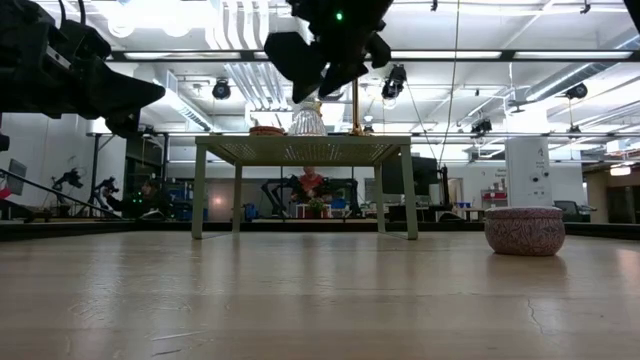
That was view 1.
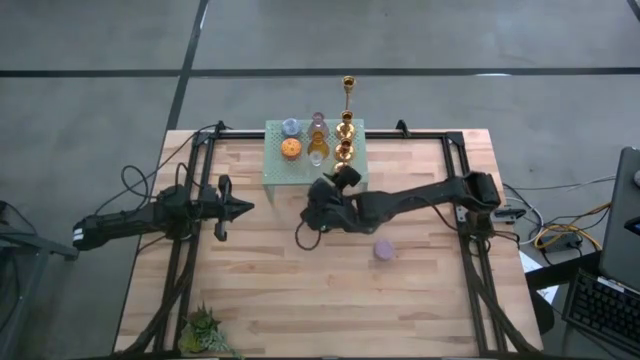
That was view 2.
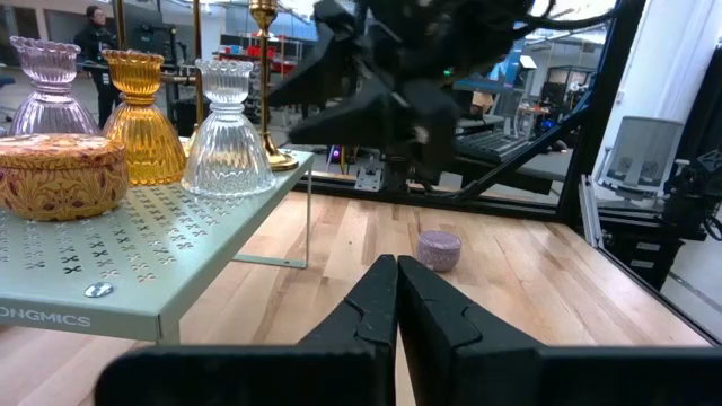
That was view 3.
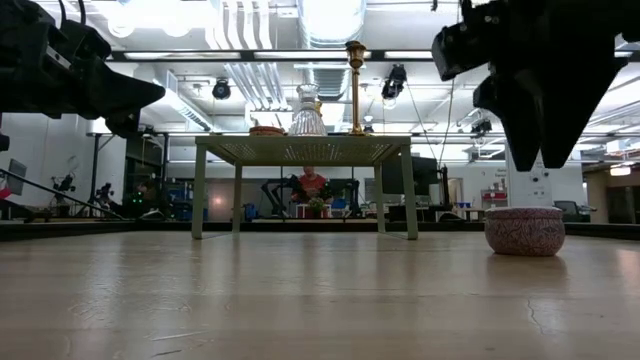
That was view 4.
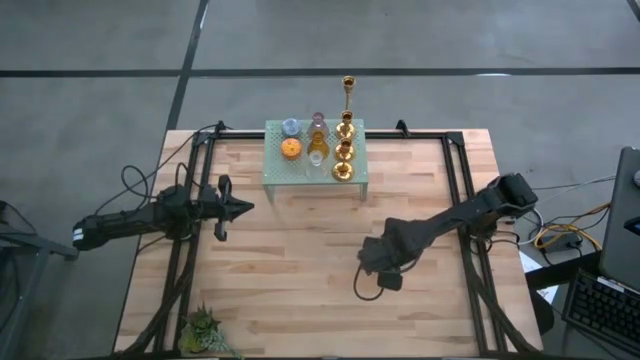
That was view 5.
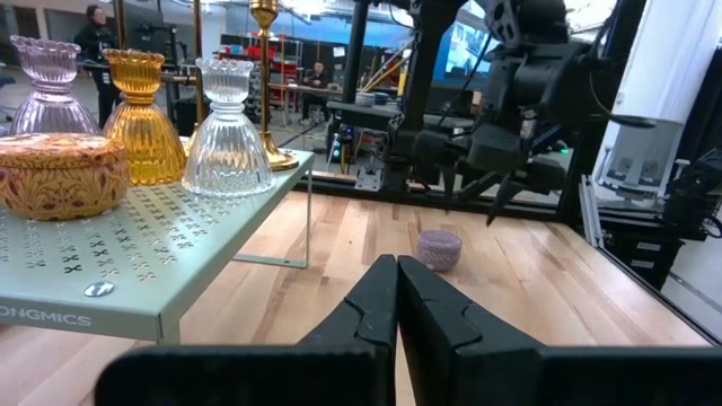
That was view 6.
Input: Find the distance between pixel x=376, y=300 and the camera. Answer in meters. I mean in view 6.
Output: 0.075 metres
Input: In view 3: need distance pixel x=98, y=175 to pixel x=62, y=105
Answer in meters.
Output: 0.119 metres
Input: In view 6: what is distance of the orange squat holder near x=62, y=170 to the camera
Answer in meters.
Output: 0.211 metres
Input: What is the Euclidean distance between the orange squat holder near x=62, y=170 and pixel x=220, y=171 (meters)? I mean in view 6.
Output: 0.104 metres
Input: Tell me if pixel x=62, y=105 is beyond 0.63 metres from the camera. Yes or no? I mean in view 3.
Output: No
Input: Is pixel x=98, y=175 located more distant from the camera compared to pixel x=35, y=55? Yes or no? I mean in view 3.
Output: No
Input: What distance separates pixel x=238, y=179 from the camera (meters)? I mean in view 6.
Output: 0.299 metres
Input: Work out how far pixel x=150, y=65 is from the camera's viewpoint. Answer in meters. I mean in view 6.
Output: 0.301 metres
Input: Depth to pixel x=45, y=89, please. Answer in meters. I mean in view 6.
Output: 0.287 metres
